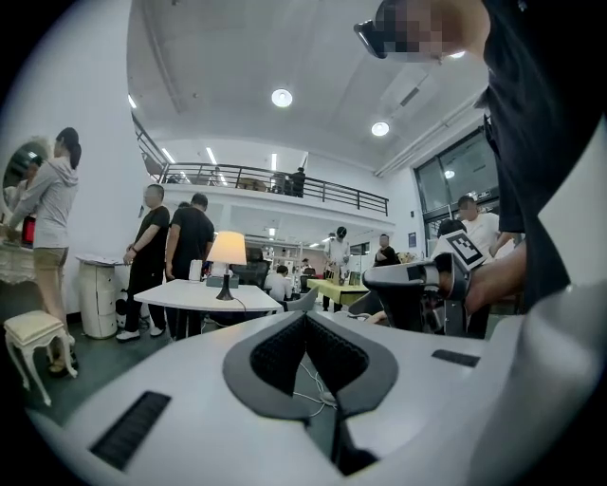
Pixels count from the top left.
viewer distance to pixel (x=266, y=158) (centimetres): 473.4
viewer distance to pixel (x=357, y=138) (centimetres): 407.0
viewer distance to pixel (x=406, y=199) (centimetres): 404.2
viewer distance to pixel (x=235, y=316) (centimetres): 101.3
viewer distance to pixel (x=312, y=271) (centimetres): 387.8
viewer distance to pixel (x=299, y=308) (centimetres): 126.9
